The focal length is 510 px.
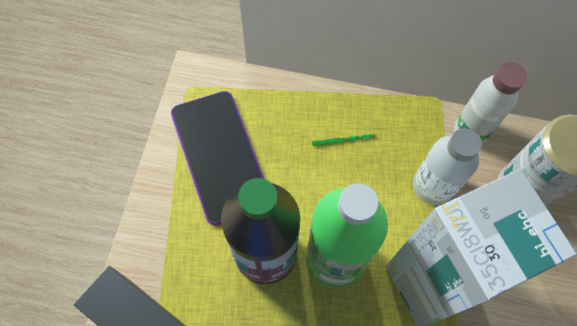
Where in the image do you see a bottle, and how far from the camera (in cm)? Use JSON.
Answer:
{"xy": [493, 100], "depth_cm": 54.0}

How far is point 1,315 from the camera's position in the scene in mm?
1437

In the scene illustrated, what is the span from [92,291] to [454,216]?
1.104 ft

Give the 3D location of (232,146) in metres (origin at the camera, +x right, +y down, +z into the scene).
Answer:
(-0.066, -0.019, 0.609)

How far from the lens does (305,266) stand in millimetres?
559

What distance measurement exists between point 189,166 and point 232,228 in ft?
0.614

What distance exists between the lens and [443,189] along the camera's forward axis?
0.546 m

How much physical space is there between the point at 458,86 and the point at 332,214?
786 millimetres

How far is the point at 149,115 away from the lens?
170.0cm

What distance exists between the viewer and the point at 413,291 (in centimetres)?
50.0

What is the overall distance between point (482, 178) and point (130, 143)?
1.288 metres

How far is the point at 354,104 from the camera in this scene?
643 mm

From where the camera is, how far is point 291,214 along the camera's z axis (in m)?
0.435

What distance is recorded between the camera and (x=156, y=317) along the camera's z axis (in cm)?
47.3

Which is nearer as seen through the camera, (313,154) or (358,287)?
(358,287)

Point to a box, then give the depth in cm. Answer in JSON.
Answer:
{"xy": [477, 249], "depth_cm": 36.5}

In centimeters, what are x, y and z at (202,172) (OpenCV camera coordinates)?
(-9.9, 1.2, 59.5)
